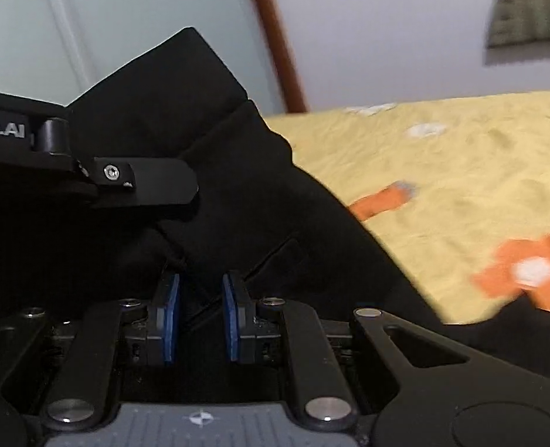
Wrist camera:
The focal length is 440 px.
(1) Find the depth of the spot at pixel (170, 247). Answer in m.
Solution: 0.162 m.
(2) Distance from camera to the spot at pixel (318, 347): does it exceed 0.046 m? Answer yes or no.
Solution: Yes.
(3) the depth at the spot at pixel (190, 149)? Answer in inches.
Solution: 6.5 in.
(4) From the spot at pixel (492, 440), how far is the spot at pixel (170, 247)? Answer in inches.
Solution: 5.2 in.
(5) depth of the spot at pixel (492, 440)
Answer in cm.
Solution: 5.2 cm.
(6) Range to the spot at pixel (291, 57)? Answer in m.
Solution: 1.597 m.
